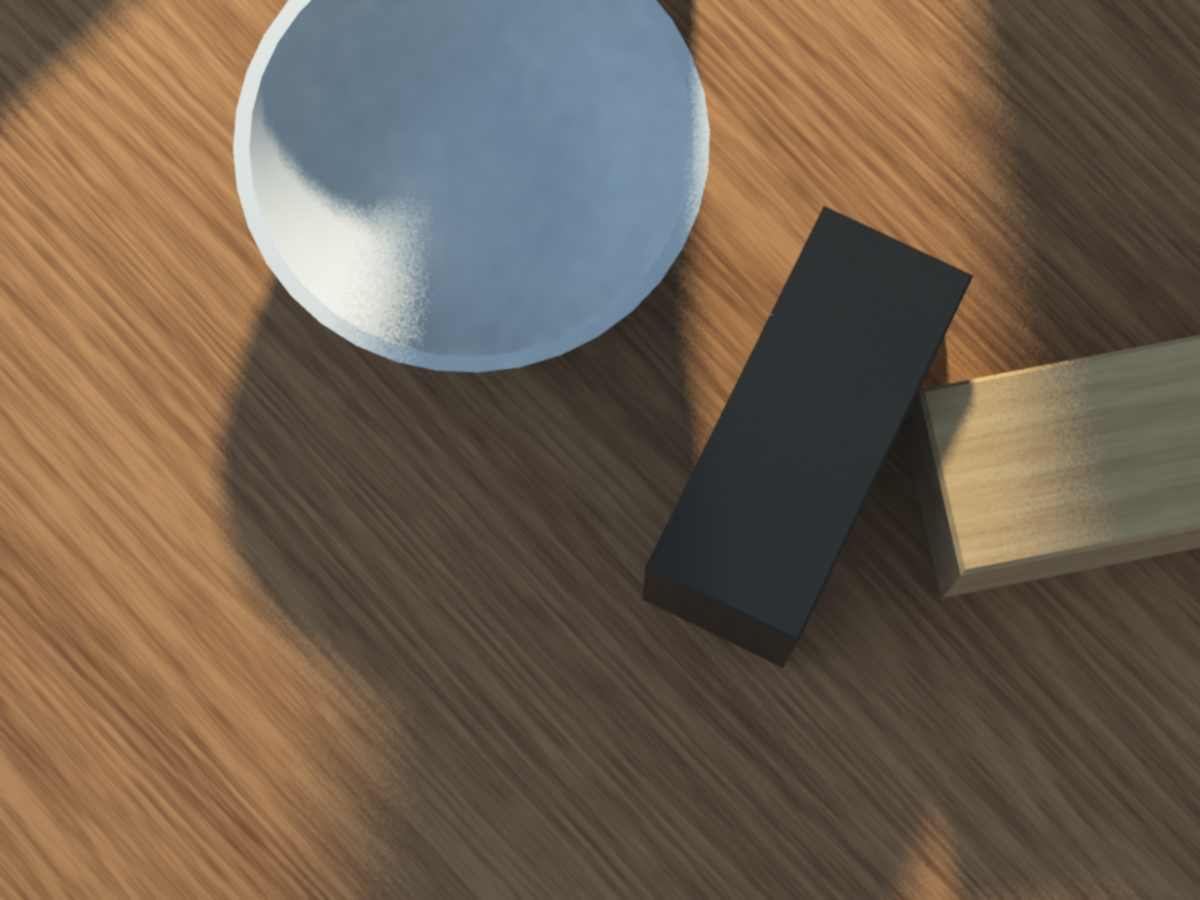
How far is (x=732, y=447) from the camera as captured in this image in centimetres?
45.5

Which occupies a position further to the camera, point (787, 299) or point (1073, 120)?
point (1073, 120)

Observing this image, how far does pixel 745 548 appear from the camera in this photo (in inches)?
17.77

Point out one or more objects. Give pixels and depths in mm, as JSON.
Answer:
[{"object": "bowl", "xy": [471, 169], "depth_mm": 504}]

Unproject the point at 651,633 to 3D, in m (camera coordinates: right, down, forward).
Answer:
(0.010, 0.035, 0.489)

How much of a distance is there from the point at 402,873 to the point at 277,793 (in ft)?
0.093

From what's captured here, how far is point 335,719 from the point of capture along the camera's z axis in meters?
0.486

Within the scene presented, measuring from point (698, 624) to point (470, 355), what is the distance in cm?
6.8

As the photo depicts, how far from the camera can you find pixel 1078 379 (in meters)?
0.469

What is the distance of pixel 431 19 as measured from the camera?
0.503 metres

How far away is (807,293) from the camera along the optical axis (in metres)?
0.461

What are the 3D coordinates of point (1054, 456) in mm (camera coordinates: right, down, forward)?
(83, 1, 466)

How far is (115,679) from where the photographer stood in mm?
488

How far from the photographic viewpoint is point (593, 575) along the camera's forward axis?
1.614 ft

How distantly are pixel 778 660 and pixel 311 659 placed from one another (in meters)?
0.090

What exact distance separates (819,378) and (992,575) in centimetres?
5.1

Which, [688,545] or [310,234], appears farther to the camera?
[310,234]
